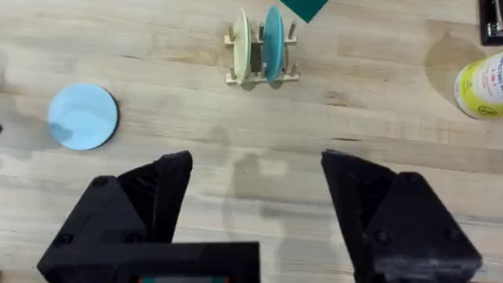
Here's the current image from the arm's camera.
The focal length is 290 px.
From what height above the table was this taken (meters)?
0.501 meters.

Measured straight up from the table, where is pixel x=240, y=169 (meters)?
0.000 meters.

